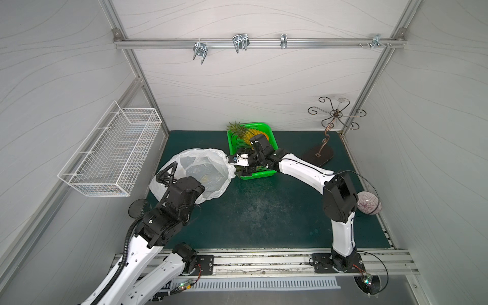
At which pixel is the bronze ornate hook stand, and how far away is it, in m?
(323, 152), 1.072 m
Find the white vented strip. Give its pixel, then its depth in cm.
(198, 284), 71.1 cm
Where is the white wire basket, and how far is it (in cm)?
(108, 164), 68.9 cm
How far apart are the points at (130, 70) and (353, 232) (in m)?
1.161
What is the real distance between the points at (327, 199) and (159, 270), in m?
0.549
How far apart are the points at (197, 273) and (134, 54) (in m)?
0.998
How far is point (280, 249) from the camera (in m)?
0.819
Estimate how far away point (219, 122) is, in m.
1.207
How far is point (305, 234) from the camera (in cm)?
83.3
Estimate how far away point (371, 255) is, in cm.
68.9
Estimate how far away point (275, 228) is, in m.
0.844
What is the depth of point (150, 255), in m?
0.425
